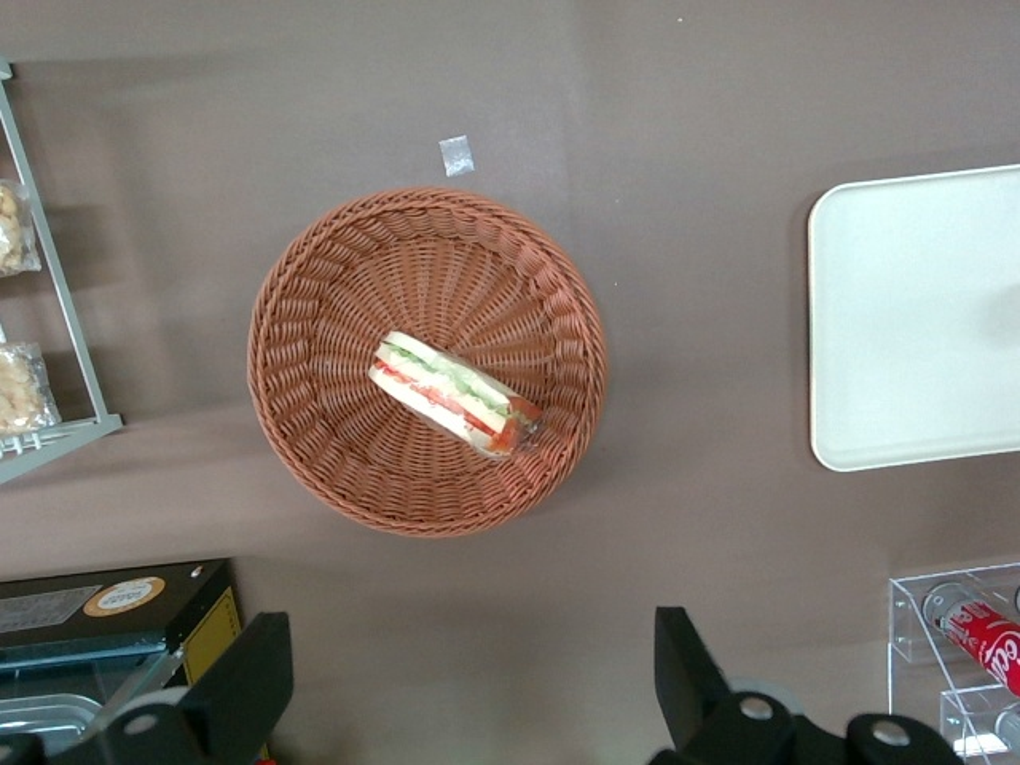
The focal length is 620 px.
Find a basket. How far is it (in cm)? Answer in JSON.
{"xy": [443, 266], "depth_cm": 53.6}
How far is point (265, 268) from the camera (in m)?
0.544
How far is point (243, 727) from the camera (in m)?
0.119
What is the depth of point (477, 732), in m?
0.648
